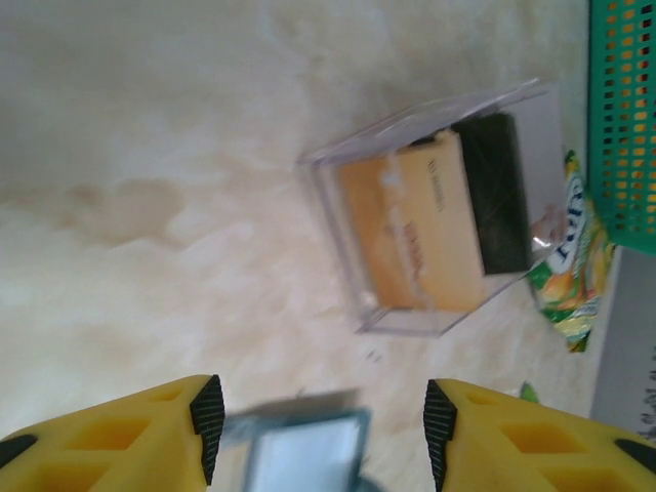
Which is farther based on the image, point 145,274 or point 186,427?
point 145,274

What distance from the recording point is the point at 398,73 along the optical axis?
23.1 cm

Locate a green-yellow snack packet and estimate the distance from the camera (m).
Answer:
(569, 272), 0.342 m

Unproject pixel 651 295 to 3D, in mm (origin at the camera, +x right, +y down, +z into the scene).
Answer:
(463, 65, 559)

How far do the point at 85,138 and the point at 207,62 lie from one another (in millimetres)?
57

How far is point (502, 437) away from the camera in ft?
0.212

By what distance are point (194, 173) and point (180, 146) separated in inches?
0.47

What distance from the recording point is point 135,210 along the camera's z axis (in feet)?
0.505

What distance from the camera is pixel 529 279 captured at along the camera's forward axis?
1.096 ft

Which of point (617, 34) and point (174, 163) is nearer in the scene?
point (174, 163)

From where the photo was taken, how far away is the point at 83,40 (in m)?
0.136

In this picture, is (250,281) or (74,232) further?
(250,281)

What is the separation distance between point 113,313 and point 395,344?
0.170 metres

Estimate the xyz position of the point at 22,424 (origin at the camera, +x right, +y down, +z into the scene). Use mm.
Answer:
(-105, 62, 140)

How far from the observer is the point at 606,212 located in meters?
0.406

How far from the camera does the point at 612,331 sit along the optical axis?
58.6cm

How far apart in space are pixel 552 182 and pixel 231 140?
0.171 m

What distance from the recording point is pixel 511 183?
0.198 metres
